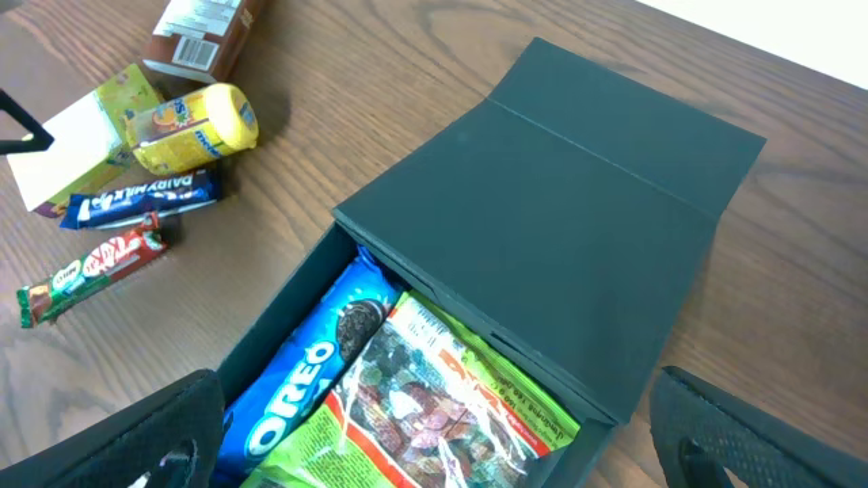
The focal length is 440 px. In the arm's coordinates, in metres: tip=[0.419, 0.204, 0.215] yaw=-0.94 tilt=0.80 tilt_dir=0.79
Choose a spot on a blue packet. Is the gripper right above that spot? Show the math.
Blue packet: at (323, 344)
Going straight down, the gripper lands at: (481, 406)
Offset right in the picture: about -0.100 m
Offset up in the picture: about 0.037 m
Picture right, in the arm's axes = (cos(yaw), sin(yaw)) = (cos(-0.94), sin(-0.94)) = (0.590, -0.808)
Picture up, in the arm's axes = (-sin(yaw), cos(yaw)) = (0.808, 0.590)
Move = offset right * picture right + offset up * picture up = -0.100 * (0.590, -0.808) + 0.037 * (0.808, 0.590) = (-0.029, 0.103) m
Target = tip + move = (0.419, 0.204) + (-0.029, 0.103) = (0.390, 0.307) m
Distance to move = sqrt((-0.029)^2 + 0.103^2) = 0.107 m
Lined up (within 0.02 m)? 0.107 >= 0.02, so no
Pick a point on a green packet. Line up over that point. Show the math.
Green packet: at (436, 418)
Going straight down, the gripper lands at: (481, 406)
Offset right in the picture: about -0.030 m
Offset up in the picture: about -0.007 m
Picture right, in the arm's axes = (cos(yaw), sin(yaw)) = (cos(-0.94), sin(-0.94)) = (0.590, -0.808)
Picture up, in the arm's axes = (-sin(yaw), cos(yaw)) = (0.808, 0.590)
Move = offset right * picture right + offset up * picture up = -0.030 * (0.590, -0.808) + (-0.007) * (0.808, 0.590) = (-0.023, 0.020) m
Target = tip + move = (0.419, 0.204) + (-0.023, 0.020) = (0.396, 0.224) m
Distance to move = sqrt((-0.023)^2 + 0.020^2) = 0.030 m
Lined up before the move (within 0.02 m)? 0.030 >= 0.02, so no
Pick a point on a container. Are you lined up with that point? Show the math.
Container: at (200, 128)
Going straight down, the gripper lands at: (481, 406)
Offset right in the picture: about -0.217 m
Offset up in the picture: about 0.208 m
Picture right, in the arm's axes = (cos(yaw), sin(yaw)) = (cos(-0.94), sin(-0.94)) = (0.590, -0.808)
Picture up, in the arm's axes = (-sin(yaw), cos(yaw)) = (0.808, 0.590)
Move = offset right * picture right + offset up * picture up = -0.217 * (0.590, -0.808) + 0.208 * (0.808, 0.590) = (0.040, 0.298) m
Target = tip + move = (0.419, 0.204) + (0.040, 0.298) = (0.459, 0.502) m
Distance to move = sqrt(0.040^2 + 0.298^2) = 0.301 m
Lined up (within 0.02 m)? 0.301 >= 0.02, so no
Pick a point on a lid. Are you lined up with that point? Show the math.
Lid: at (544, 214)
Going straight down, the gripper lands at: (481, 406)
Offset right in the picture: about 0.047 m
Offset up in the picture: about 0.120 m
Picture right, in the arm's axes = (cos(yaw), sin(yaw)) = (cos(-0.94), sin(-0.94)) = (0.590, -0.808)
Picture up, in the arm's axes = (-sin(yaw), cos(yaw)) = (0.808, 0.590)
Move = offset right * picture right + offset up * picture up = 0.047 * (0.590, -0.808) + 0.120 * (0.808, 0.590) = (0.125, 0.033) m
Target = tip + move = (0.419, 0.204) + (0.125, 0.033) = (0.544, 0.237) m
Distance to move = sqrt(0.125^2 + 0.033^2) = 0.129 m
Lined up (within 0.02 m)? 0.129 >= 0.02, so no
